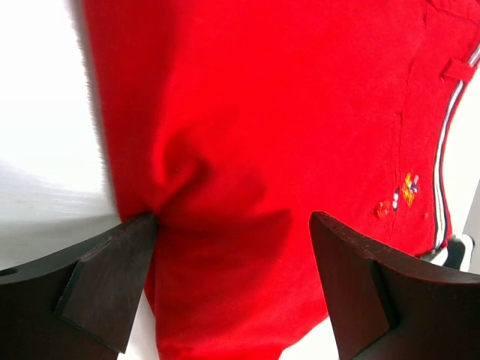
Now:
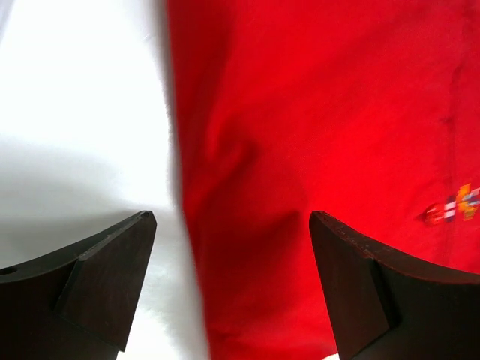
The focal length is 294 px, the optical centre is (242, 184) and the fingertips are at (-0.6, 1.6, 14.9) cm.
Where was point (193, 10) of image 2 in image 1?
out of view
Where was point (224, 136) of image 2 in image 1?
[169, 159]
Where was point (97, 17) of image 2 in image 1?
out of view
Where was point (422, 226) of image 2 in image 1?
[374, 218]
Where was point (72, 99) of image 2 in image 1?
out of view
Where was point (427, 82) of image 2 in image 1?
[385, 76]
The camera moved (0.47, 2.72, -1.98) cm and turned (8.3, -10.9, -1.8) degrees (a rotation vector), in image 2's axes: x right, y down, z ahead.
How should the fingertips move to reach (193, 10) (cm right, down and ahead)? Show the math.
Match in image 1: out of view, so can't triangulate
Depth ~ 13.1 cm
Right of the camera = (x - centre x) * depth / focal length = (193 - 242) * 13.1 / 294 = -2.2 cm
Down from the camera = (y - centre y) * depth / focal length = (10 - 184) * 13.1 / 294 = -7.8 cm
Offset = (right, down, depth) - fingertips = (-2.2, -7.8, 13.1) - (-0.6, 1.6, 14.9) = (-1.6, -9.4, -1.8) cm
If I closed now, would that point be between the fingertips? no
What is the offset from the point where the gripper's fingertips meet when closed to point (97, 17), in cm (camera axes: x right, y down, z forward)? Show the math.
Match in image 1: out of view, so can't triangulate
Depth ~ 14.2 cm
Right of the camera ~ -7.1 cm
Down from the camera ~ -8.2 cm
Offset = (right, down, depth) - fingertips = (-7.1, -8.2, 14.2) - (-0.6, 1.6, 14.9) = (-6.5, -9.8, -0.7) cm
If I closed now, would that point be between the fingertips? no
